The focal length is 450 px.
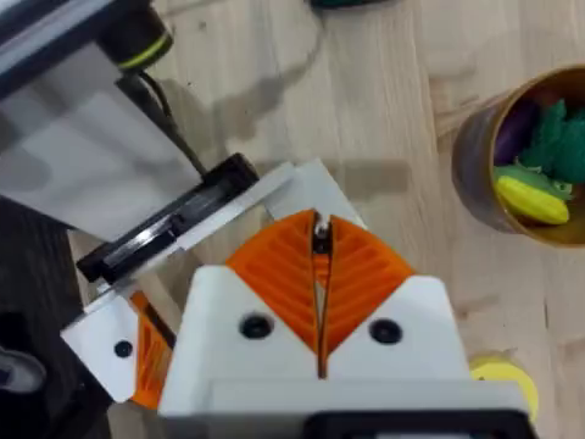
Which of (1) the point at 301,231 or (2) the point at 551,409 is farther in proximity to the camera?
(2) the point at 551,409

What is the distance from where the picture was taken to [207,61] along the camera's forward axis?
40.8 cm

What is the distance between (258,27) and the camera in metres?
0.405

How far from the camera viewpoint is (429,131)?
0.418 metres

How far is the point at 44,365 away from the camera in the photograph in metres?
1.326

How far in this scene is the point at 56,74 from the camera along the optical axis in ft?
0.444

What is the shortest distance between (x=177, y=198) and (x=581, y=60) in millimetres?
408

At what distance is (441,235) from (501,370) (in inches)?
5.65

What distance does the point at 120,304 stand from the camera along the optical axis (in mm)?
249

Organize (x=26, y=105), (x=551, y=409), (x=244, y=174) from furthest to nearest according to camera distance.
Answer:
1. (x=551, y=409)
2. (x=244, y=174)
3. (x=26, y=105)

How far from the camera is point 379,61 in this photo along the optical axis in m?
0.410

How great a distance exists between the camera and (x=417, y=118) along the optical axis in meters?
0.417

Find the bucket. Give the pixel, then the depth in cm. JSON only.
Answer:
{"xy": [567, 154], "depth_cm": 35.9}

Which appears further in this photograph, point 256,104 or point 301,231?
point 256,104

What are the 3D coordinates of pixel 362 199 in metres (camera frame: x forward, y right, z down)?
(0.424, 0.067, -0.019)

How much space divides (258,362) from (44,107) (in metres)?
0.105

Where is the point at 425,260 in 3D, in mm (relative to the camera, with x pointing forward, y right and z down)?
(432, 131, 40)

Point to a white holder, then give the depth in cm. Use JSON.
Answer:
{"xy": [278, 194], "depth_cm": 24.0}

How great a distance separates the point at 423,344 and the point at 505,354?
37.3 centimetres
